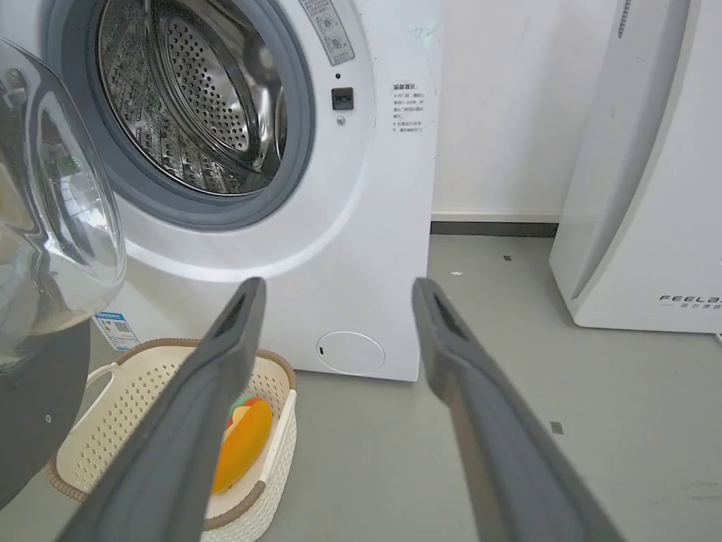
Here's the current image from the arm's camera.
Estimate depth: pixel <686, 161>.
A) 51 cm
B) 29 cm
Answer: A)
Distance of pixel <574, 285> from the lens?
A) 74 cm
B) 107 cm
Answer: A)
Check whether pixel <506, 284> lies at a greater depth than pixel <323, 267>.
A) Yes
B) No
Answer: A)
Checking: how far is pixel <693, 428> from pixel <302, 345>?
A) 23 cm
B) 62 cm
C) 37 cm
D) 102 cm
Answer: B)
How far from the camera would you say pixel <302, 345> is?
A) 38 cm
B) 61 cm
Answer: B)
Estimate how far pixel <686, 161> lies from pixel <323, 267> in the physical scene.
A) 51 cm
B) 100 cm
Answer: A)
